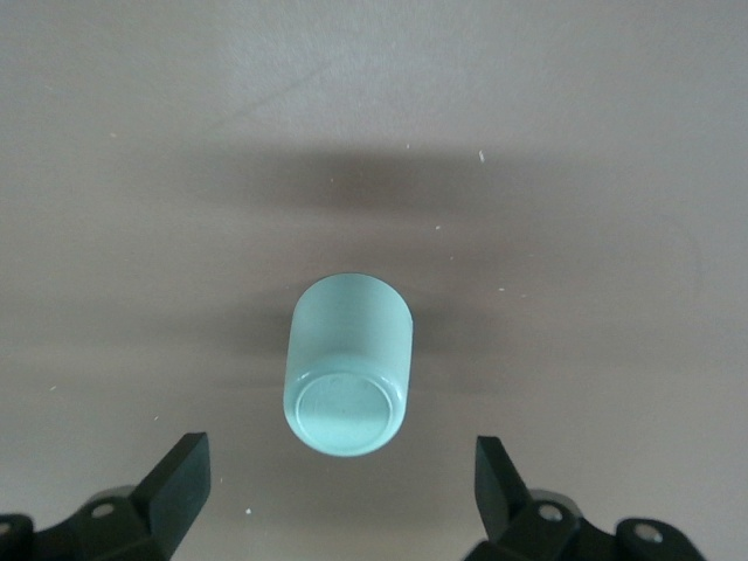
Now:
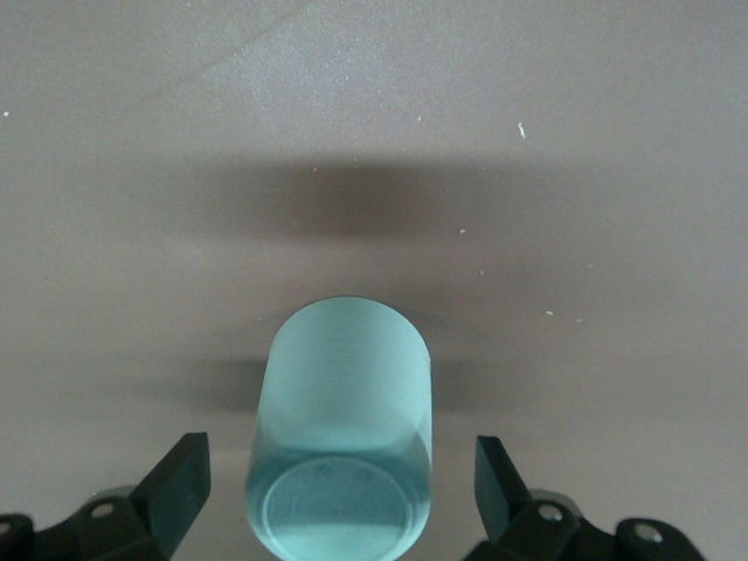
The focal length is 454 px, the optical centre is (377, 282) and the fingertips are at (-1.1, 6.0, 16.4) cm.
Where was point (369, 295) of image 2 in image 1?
[371, 270]
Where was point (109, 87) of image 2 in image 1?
[186, 117]
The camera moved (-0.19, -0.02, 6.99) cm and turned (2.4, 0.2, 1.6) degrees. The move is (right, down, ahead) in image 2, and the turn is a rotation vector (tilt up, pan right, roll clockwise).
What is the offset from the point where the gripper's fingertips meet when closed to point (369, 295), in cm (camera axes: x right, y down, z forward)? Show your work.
Match in image 1: (371, 270)
Lens distortion: small
Without the rotation = (371, 270) rotated by (-2.4, -0.2, -1.6) degrees = (369, 289)
Shift in y = 289 − 295 = -6 px, too small to triangulate
Estimated depth ≈ 19.6 cm
Right of the camera = (x − centre x) × depth ÷ focal length = (369 − 377) × 19.6 ÷ 454 = -0.3 cm
Down from the camera = (y − centre y) × depth ÷ focal length = (295 − 282) × 19.6 ÷ 454 = 0.6 cm
Offset = (right, down, depth) − fingertips = (-0.3, 0.6, 19.6) − (-1.1, 6.0, 16.4) = (0.8, -5.4, 3.2) cm
Between the fingers? no
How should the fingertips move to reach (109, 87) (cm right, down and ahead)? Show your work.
Match in image 1: (186, 117)
Lens distortion: small
Without the rotation = (186, 117) rotated by (-2.4, -0.2, -1.6) degrees = (183, 143)
Shift in x = 183 − 109 = 74 px
Pixels from centre = 183 − 377 = -194 px
Depth = (focal length × move right − pixels from centre × move ahead) ÷ shift = (454 × (-0.19) − (-194) × 6.99) ÷ 74 = (-86.26 − (-1356.06)) ÷ 74 = 1269.8 ÷ 74 = 17.2 cm
Right of the camera ≈ -10.3 cm
Down from the camera ≈ -7.5 cm
Offset = (right, down, depth) − fingertips = (-10.3, -7.5, 17.2) − (-1.1, 6.0, 16.4) = (-9.2, -13.5, 0.8) cm
Between the fingers? no
